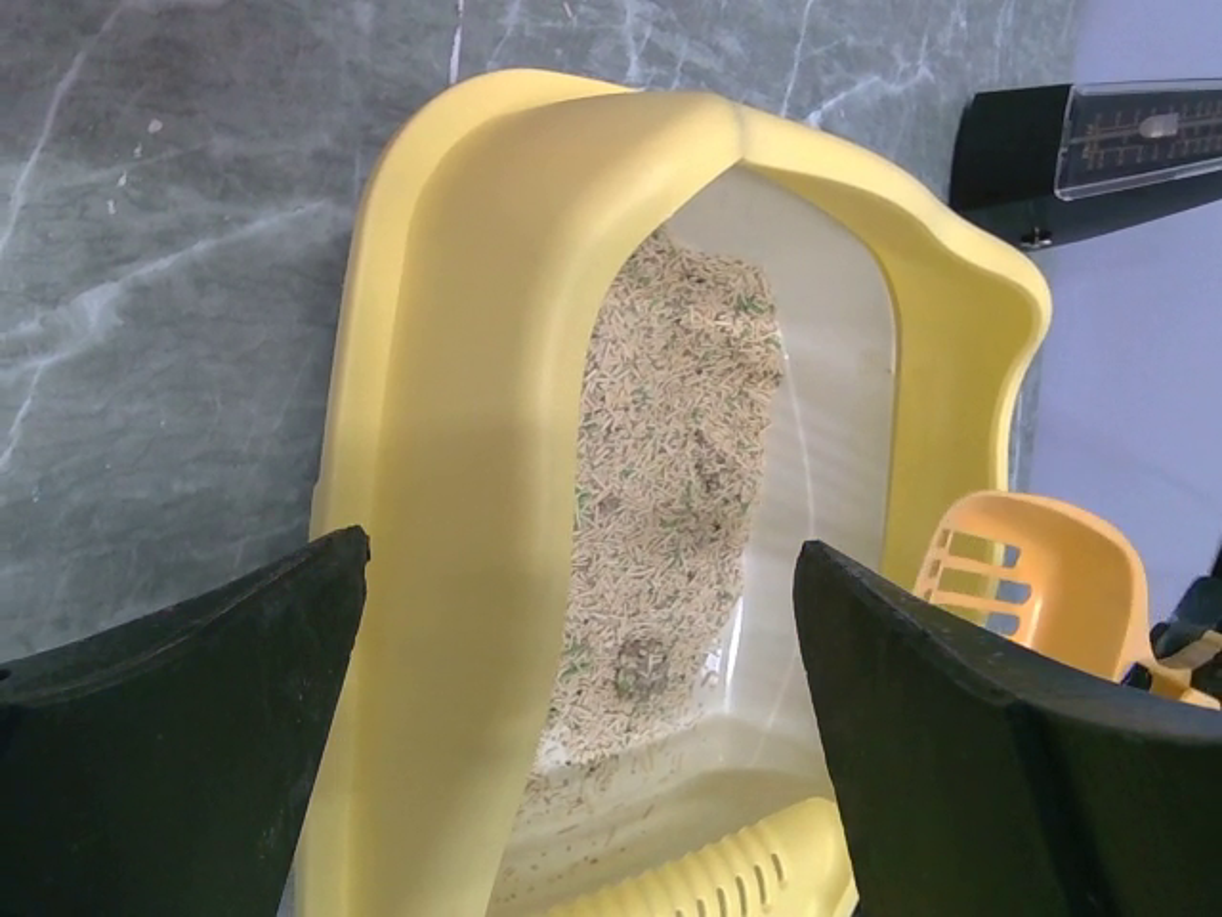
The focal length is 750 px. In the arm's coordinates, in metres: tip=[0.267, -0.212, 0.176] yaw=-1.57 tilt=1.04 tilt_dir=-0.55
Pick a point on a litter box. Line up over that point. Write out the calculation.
Litter box: at (506, 209)
Where the gripper would land: (477, 530)
Error right in the picture ≈ 0.011 m
Error up in the picture ≈ 0.078 m
Picture right, in the arm's axes = (cos(yaw), sin(yaw)) = (cos(-1.57), sin(-1.57)) = (0.001, -1.000)
Picture up, in the arm's axes = (-sin(yaw), cos(yaw)) = (1.000, 0.001)
Move = error right * picture right + error up * picture up = 0.011 * (0.001, -1.000) + 0.078 * (1.000, 0.001) = (0.078, -0.011) m
Goal = tip + move = (0.267, -0.212) + (0.078, -0.011) = (0.345, -0.223) m
Length of the move = sqrt(0.078^2 + (-0.011)^2) = 0.079 m
Lined up to begin with (within 0.02 m)? 0.079 >= 0.02, so no
